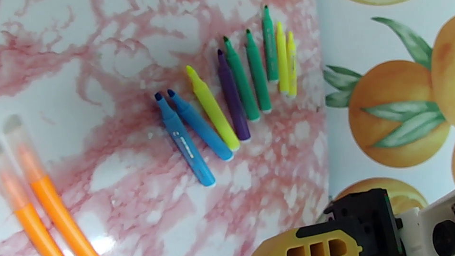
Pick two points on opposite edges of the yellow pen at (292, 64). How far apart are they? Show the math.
Actual size ≈ 11.6 cm
Edges: (291, 31), (293, 96)
Apparent size = √((293 - 291)² + (96 - 31)²) = 65 px
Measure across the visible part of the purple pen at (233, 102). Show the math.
Actual size ≈ 11.5 cm
Edges: (218, 49), (245, 139)
Apparent size = √((245 - 218)² + (139 - 49)²) = 94 px
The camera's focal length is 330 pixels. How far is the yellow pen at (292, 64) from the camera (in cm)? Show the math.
Distance from the camera = focal length · actual size / apparent size = 330 · 11.6 / 65 = 58.9 cm
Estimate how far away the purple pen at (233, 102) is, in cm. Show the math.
Distance from the camera = focal length · actual size / apparent size = 330 · 11.5 / 94 = 40.4 cm
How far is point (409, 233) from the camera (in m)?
0.16
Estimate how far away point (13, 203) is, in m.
0.16
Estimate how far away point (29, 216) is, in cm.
16.2
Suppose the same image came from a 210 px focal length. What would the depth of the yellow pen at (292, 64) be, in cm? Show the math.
Distance from the camera = focal length · actual size / apparent size = 210 · 11.6 / 65 = 37.5 cm
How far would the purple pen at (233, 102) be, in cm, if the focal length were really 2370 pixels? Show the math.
Distance from the camera = focal length · actual size / apparent size = 2370 · 11.5 / 94 = 289.9 cm
